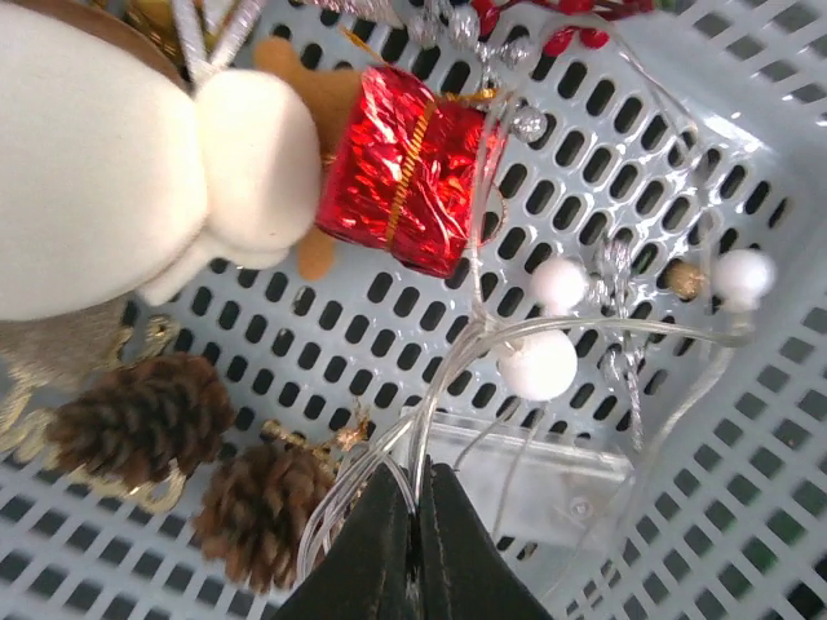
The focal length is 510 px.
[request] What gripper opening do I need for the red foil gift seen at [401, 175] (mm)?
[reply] 30 millimetres
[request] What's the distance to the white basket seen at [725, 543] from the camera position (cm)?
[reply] 14.4 centimetres
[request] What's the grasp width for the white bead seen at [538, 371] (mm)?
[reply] 23 millimetres
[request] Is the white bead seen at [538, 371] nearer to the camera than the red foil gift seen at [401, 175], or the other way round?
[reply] The red foil gift
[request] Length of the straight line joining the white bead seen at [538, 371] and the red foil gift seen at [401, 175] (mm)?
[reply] 75 millimetres
